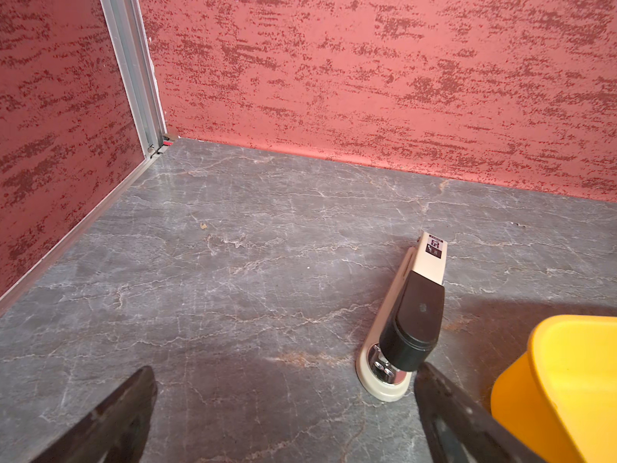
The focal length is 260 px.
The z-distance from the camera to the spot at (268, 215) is 30.6 cm.
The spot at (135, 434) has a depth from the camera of 7.9 cm.
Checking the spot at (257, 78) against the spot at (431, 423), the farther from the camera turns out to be the spot at (257, 78).
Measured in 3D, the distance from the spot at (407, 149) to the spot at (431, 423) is 41.0 cm.
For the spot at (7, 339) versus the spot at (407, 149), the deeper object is the spot at (407, 149).
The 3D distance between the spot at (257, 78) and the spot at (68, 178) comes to 28.0 cm.
